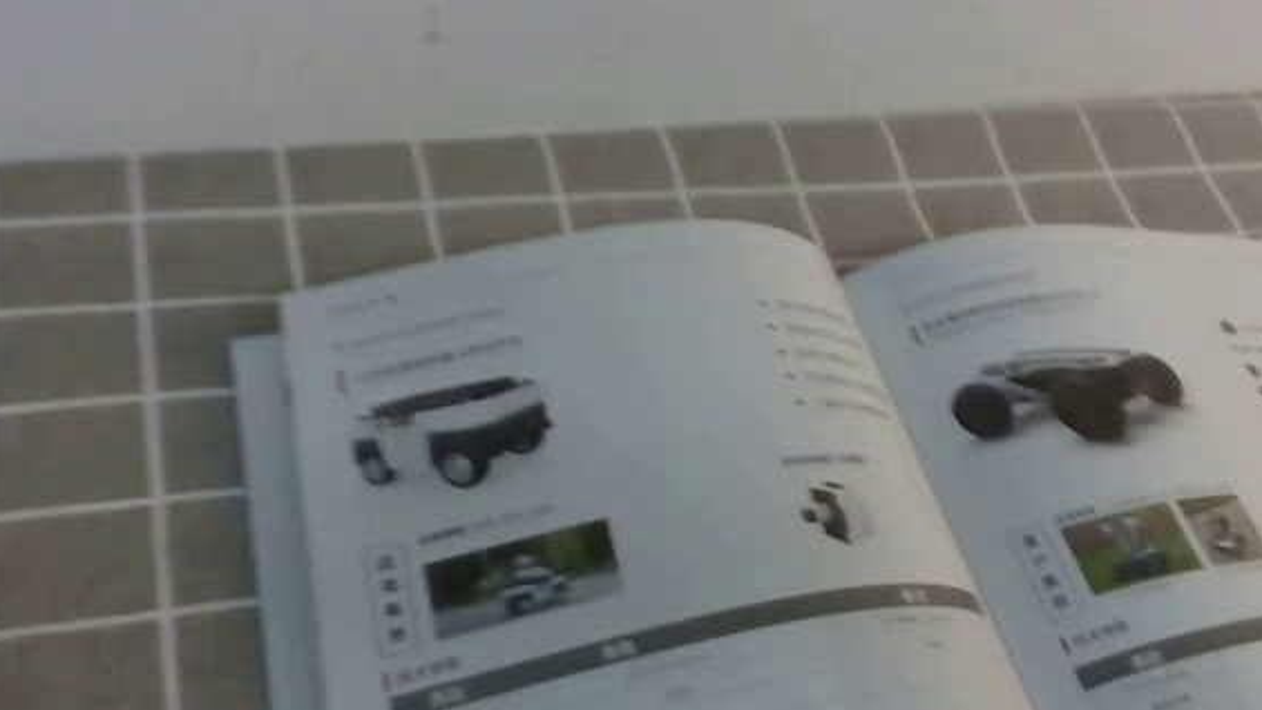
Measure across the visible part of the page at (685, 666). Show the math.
Physical size ~ 19.2 cm
Edge pixels: (329, 709), (992, 630)
Size in pixels = sqrt((992 - 329)**2 + (709 - 630)**2) = 668 px
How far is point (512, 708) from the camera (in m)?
0.355
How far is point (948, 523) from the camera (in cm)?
42.4
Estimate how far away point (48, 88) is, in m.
0.448
